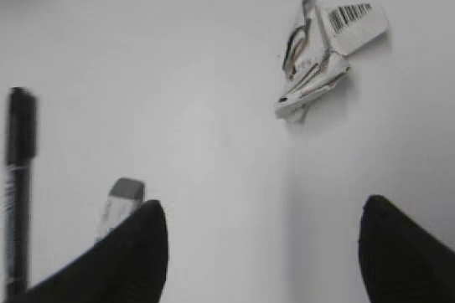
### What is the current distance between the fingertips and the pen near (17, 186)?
Close to 6.8in.

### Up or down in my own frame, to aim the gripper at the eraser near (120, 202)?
It's down.

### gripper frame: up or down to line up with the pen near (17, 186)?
It's down.

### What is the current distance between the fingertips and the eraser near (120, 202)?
Close to 5.0in.

